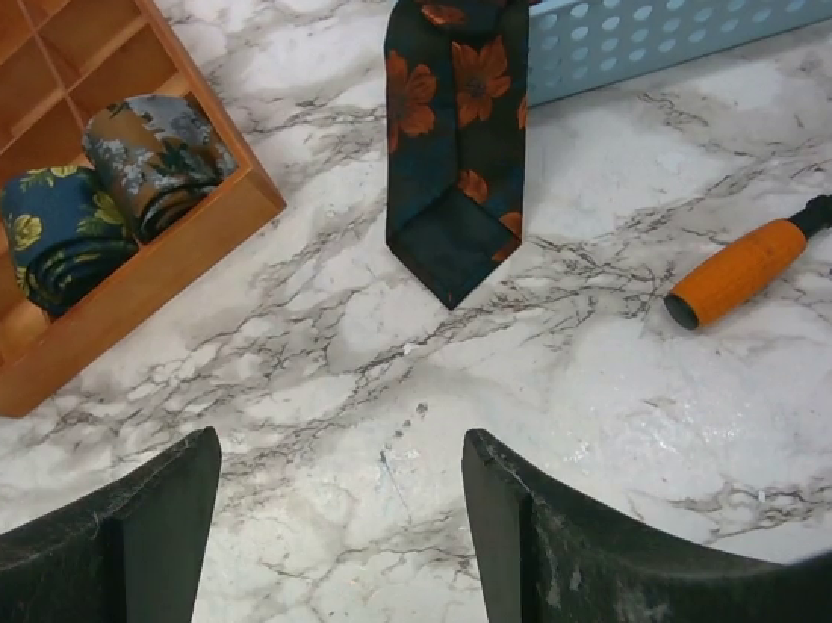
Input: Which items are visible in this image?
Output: The image contains a wooden compartment box holding rolled neckties, another necktie, a perforated plastic basket, a tool with a handle, and two gripper fingers.
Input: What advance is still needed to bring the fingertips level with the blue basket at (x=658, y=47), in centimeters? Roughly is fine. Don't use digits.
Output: twenty-five centimetres
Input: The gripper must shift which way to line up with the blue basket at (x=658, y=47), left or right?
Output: right
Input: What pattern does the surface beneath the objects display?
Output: Grey marble-like veining
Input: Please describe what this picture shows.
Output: A gripper is positioned above a tabletop on which neckties, a divided wooden box, a plastic basket and a handled tool are arranged.
